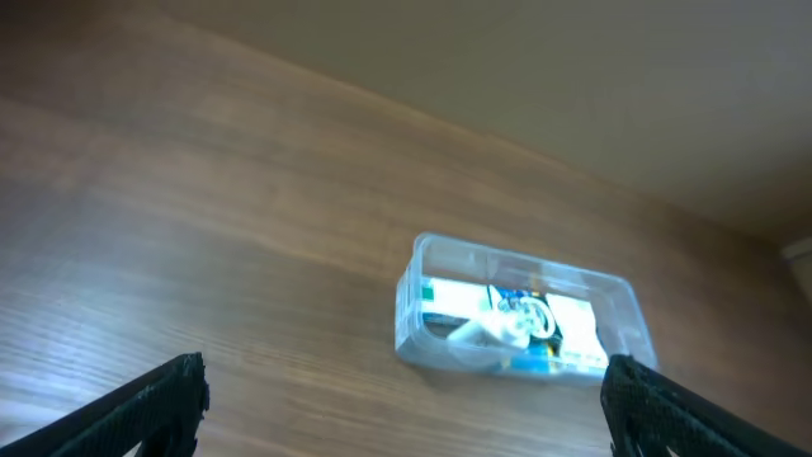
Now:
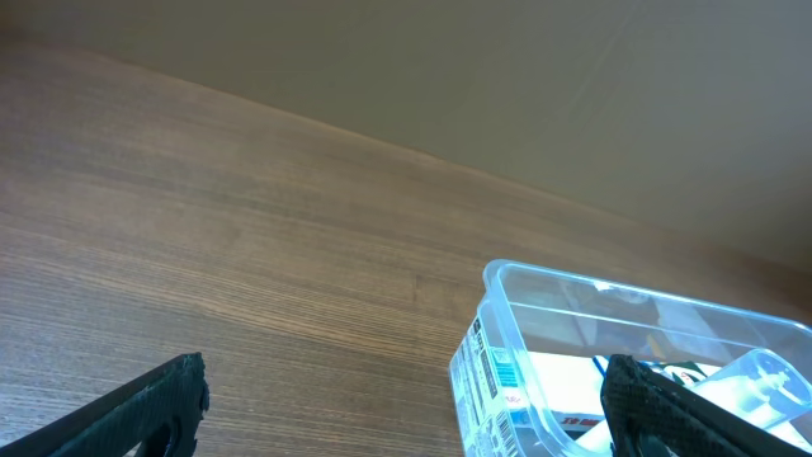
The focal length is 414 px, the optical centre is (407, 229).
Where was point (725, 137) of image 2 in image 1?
[664, 118]
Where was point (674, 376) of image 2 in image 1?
[524, 304]
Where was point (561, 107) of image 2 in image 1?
[529, 83]
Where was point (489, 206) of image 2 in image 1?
[459, 162]
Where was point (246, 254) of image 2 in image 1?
[282, 206]
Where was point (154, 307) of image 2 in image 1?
[234, 242]
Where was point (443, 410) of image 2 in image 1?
[390, 308]
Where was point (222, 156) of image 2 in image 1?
[263, 123]
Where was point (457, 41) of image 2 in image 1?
[446, 27]
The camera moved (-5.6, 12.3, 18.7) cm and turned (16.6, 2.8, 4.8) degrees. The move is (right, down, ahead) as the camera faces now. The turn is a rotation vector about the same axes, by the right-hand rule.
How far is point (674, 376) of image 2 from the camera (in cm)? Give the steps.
In image 1: (524, 304)
Lens distortion: small
Corrected for the turn = (524, 304) rotated by (-16.6, -2.8, -4.8) degrees = (524, 426)
Parallax in x = 524 - 674 = -150 px
Pixels from centre = 524 - 407 = 117 px
Depth = (focal length × move right - pixels from centre × move ahead) / parallax = (414 × (-5.6) - 117 × 18.7) / (-150) = (-2318.4 - 2187.9) / (-150) = -4506.3 / (-150) = 30.0 cm
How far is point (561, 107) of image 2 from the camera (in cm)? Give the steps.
In image 1: (529, 83)
Lens distortion: small
Corrected for the turn = (529, 83) rotated by (-16.6, -2.8, -4.8) degrees = (494, 201)
Parallax in y = 201 - 107 = 94 px
Pixels from centre = 201 - 229 = -28 px
Depth = (focal length × move down - pixels from centre × move ahead) / parallax = (414 × 12.3 - (-28) × 18.7) / 94 = (5092.2 - (-523.6)) / 94 = 5615.8 / 94 = 59.7 cm
